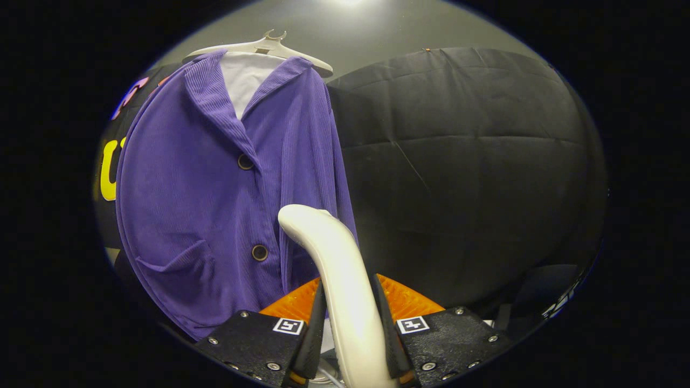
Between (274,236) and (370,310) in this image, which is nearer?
(370,310)

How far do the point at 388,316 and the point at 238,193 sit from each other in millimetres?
188

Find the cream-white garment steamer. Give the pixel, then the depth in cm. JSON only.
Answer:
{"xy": [334, 258], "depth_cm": 12.0}

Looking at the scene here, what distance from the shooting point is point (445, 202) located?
522 mm

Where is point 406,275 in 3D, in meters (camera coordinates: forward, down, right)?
(0.625, 0.344, 0.228)

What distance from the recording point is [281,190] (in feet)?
0.666

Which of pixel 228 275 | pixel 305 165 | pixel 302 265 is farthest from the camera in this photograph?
pixel 305 165

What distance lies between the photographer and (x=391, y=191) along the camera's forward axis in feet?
2.139

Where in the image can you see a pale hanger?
(269, 47)

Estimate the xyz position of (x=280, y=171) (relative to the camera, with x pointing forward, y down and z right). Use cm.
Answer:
(20.7, -4.3, -8.8)

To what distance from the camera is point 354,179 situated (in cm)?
76.0

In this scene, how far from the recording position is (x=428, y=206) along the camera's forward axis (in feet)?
1.842

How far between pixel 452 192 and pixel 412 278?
0.411 meters

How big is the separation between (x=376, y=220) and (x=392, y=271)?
0.839 feet

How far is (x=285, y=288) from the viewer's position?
17.7cm

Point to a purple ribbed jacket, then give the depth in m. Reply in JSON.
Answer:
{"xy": [210, 188], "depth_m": 0.146}

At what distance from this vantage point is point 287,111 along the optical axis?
21.5 cm

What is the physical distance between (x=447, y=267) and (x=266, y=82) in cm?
75.7

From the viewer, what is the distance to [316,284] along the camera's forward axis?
12.2 centimetres

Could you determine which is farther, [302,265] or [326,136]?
[326,136]

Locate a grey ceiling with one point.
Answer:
(367,33)
